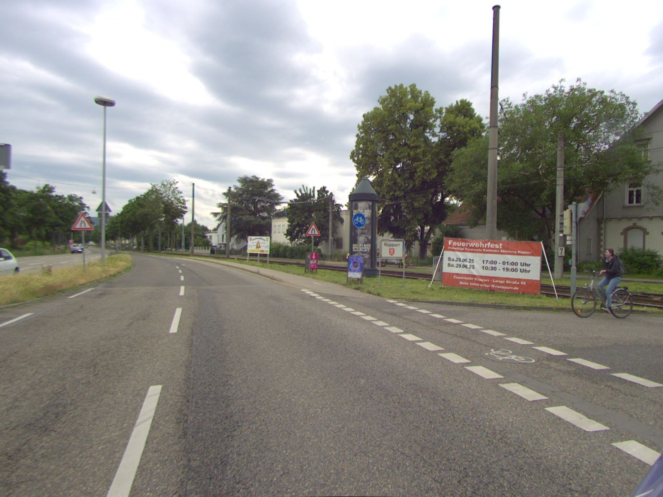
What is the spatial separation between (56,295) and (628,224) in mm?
40646

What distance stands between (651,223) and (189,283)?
3649 centimetres

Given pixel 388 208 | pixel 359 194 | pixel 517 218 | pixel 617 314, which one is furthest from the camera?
pixel 388 208

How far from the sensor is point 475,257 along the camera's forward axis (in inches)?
587

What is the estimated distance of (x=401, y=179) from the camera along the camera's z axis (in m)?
49.0

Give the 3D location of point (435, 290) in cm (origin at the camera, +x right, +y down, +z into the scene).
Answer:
(360, 139, 1408)

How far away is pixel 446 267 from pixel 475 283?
1185mm

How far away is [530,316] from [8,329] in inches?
413

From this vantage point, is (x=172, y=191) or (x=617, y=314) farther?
(x=172, y=191)

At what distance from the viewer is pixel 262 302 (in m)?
11.4

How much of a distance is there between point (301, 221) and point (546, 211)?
44149mm

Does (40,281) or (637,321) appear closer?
(637,321)

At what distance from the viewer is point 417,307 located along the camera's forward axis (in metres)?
10.5

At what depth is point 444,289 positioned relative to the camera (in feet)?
47.3

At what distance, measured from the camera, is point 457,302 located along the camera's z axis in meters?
11.6

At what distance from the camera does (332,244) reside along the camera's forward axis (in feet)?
193

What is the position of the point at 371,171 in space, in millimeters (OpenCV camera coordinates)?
(5054, -9341, 51787)

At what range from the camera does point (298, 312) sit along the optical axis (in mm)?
9553

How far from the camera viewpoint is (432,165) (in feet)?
159

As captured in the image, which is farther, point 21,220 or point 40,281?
point 21,220

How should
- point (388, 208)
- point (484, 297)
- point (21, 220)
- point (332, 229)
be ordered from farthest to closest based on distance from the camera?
point (21, 220), point (332, 229), point (388, 208), point (484, 297)

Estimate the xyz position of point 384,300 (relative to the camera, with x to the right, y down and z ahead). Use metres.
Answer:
(1.58, 1.46, 12.08)

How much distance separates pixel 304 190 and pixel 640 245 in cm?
4636
